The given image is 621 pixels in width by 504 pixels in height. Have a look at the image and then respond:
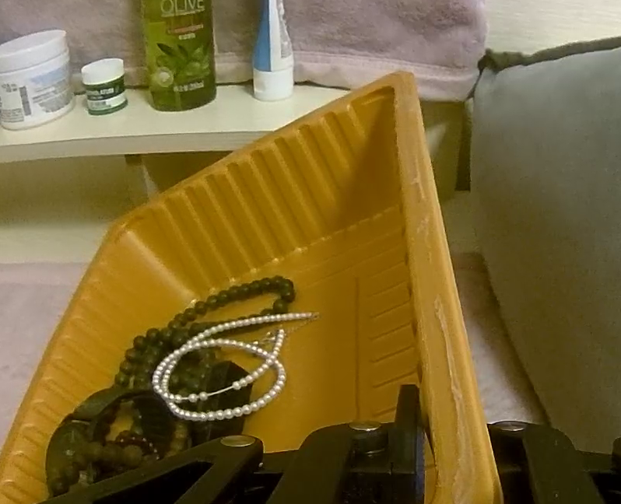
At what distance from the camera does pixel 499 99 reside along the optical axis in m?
0.34

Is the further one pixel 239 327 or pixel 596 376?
pixel 239 327

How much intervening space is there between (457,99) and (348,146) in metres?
0.13

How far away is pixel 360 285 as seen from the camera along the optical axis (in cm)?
27.2

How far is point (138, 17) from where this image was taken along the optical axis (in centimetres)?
38.8

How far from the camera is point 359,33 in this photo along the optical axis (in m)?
0.38

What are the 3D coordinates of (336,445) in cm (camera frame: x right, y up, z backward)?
(0.3, -3.1, -9.0)

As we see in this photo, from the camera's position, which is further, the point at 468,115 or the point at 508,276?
the point at 468,115

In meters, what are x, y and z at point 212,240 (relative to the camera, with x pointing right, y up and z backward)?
(-0.060, 0.007, -0.351)

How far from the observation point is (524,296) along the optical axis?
0.941ft

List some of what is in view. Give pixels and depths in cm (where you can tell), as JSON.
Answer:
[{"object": "pearl strand", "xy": [225, 384]}, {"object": "orange ribbed tray", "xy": [435, 267], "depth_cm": 13.8}]

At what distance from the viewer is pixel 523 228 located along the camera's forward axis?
0.29 metres

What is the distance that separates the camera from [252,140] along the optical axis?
35.3cm

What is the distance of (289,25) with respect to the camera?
0.38 metres

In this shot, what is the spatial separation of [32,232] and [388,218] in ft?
1.03

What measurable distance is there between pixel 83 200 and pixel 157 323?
0.22 meters

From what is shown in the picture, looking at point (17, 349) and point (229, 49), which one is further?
point (229, 49)

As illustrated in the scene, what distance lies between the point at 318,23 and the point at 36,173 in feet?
0.93
